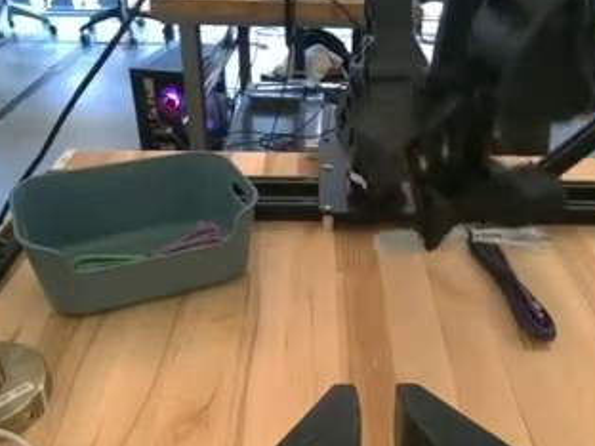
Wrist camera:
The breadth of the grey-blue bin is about 19.0 cm.
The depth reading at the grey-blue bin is 62.0 cm.
